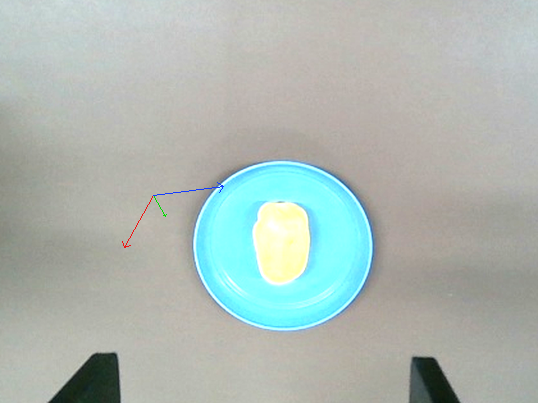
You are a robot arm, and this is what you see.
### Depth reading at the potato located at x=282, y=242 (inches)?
20.3 inches

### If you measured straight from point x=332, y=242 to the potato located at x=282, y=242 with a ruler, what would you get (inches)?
2.9 inches

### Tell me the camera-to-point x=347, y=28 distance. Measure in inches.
20.0 inches

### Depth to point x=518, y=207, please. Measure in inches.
21.1 inches

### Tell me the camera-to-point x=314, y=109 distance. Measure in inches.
20.9 inches

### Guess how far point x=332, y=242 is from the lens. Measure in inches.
22.0 inches

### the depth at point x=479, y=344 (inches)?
22.8 inches

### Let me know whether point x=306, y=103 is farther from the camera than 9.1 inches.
Yes

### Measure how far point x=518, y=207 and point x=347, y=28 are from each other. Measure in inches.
10.8 inches

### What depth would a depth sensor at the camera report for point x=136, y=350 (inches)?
24.5 inches

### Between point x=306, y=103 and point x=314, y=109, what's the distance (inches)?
0.4 inches

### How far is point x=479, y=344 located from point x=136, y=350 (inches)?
16.4 inches

